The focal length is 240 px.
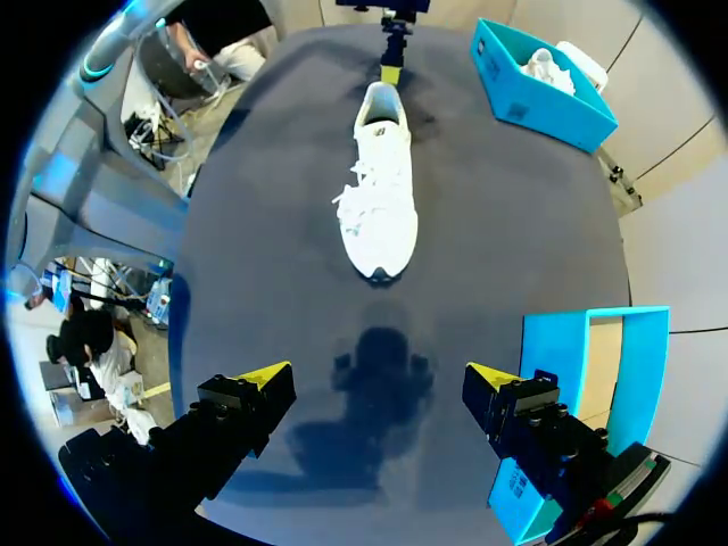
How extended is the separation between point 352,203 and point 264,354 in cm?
25.6

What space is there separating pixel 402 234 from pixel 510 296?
0.195 meters

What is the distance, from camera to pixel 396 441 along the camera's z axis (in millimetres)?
300

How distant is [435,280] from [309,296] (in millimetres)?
181

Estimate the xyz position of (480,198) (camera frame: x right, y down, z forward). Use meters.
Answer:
(0.166, -0.134, 0.355)

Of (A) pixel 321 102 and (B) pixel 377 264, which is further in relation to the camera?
(A) pixel 321 102

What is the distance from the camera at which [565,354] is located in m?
0.267

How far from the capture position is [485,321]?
1.065 ft

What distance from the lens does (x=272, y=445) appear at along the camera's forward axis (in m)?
0.299

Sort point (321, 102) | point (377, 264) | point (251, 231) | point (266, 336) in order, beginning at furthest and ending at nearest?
point (321, 102) → point (251, 231) → point (266, 336) → point (377, 264)

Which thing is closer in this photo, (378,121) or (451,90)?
(378,121)

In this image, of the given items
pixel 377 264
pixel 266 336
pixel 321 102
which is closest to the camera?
pixel 377 264

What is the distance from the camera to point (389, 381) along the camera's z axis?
315 mm

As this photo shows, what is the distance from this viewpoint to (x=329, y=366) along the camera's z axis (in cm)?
32.1

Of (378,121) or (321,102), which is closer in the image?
(378,121)

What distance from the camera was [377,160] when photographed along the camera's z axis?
27.3 cm

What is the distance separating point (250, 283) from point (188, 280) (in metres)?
0.157

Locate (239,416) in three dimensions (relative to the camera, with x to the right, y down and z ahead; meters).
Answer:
(-0.051, 0.049, 0.065)

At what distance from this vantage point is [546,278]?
0.331 meters

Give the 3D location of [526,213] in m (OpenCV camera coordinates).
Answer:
(0.254, -0.116, 0.350)

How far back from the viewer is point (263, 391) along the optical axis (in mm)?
85

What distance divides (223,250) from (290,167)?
0.620 ft

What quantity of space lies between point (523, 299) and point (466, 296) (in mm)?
100
